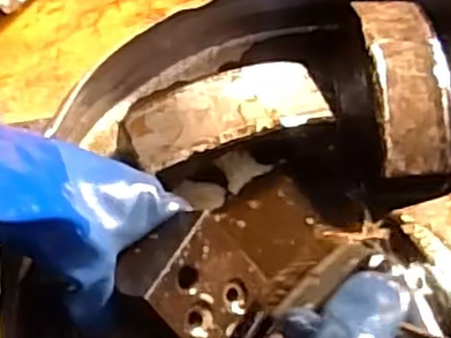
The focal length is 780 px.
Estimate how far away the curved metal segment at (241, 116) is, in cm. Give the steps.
Opposite edges: (128, 141), (315, 83)
True size ≈ 15.0 cm
Size in the image = sqrt((315 - 128)^2 + (141 - 83)^2) = 196 px
Distance = focal length * true size / size in the image = 780 * 15.0 / 196 = 59.7 cm
